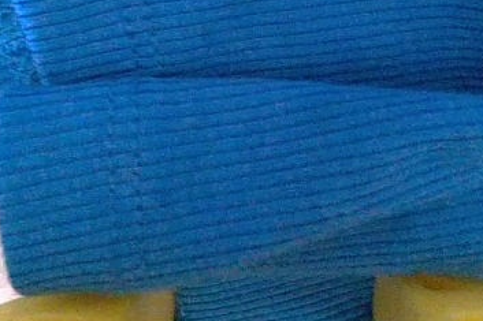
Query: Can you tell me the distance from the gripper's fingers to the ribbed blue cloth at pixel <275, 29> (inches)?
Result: Estimated at 1.9 in.
